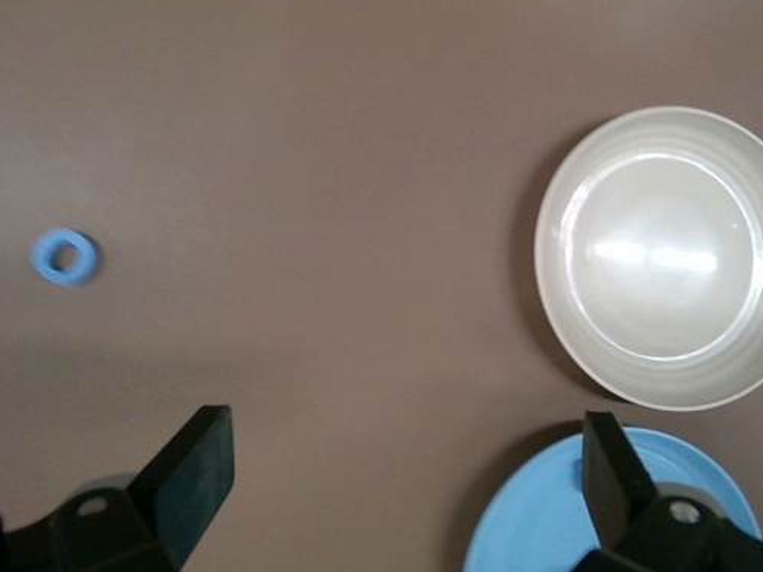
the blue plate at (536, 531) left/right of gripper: Right
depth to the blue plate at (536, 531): 37 centimetres
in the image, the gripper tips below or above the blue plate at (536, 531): Above
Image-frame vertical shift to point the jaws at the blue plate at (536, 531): Down
